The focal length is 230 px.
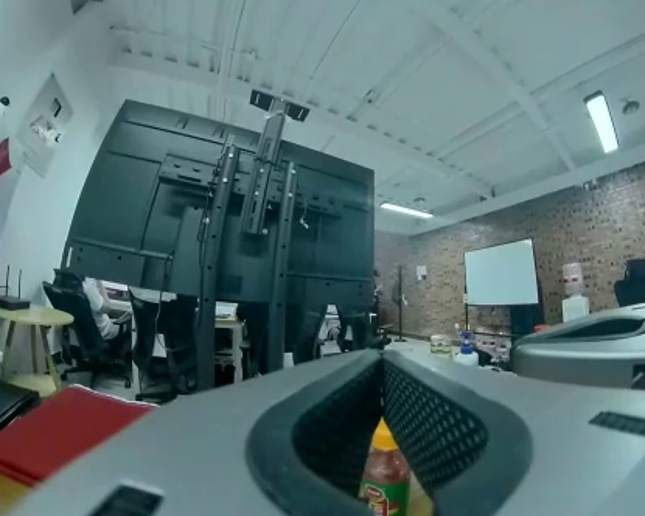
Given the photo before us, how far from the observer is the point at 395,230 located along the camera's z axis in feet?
18.637

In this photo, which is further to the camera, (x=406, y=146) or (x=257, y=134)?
(x=406, y=146)

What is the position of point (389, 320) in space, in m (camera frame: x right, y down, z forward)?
(1.696, 1.688, 5.933)

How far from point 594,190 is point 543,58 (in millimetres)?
2460

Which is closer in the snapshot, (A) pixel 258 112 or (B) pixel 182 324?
(B) pixel 182 324

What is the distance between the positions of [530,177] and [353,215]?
4120 mm

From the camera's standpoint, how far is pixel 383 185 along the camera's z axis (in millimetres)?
4263

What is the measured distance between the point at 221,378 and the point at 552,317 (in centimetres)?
464.1

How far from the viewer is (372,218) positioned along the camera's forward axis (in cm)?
118.8

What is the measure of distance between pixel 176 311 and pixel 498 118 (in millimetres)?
3806

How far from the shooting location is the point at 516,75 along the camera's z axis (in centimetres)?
136.9

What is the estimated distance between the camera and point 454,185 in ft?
12.738

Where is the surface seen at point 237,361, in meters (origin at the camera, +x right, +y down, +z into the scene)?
(-0.907, 1.068, 2.406)

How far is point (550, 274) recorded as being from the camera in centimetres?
264.0

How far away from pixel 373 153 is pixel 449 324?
3859 mm

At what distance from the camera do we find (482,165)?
3.061 metres

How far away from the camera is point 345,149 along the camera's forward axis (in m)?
3.249

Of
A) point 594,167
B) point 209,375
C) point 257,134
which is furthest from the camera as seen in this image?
point 594,167

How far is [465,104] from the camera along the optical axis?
194.5cm

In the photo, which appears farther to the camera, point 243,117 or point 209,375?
point 243,117

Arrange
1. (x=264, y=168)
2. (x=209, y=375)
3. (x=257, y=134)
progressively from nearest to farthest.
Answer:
1. (x=209, y=375)
2. (x=264, y=168)
3. (x=257, y=134)

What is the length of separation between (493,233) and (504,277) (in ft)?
3.918

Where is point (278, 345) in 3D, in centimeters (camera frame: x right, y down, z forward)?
(-15.1, 29.4, 79.2)
